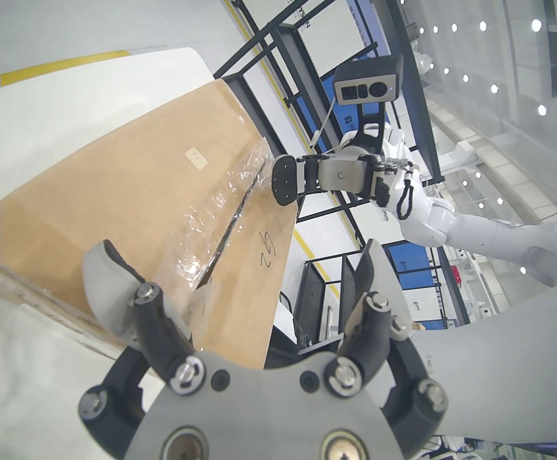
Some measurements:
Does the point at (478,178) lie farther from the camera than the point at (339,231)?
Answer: yes
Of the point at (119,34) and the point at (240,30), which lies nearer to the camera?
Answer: point at (119,34)
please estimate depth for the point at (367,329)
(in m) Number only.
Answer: 0.07
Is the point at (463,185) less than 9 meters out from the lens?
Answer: yes
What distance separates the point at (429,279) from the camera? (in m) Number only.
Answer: 3.84
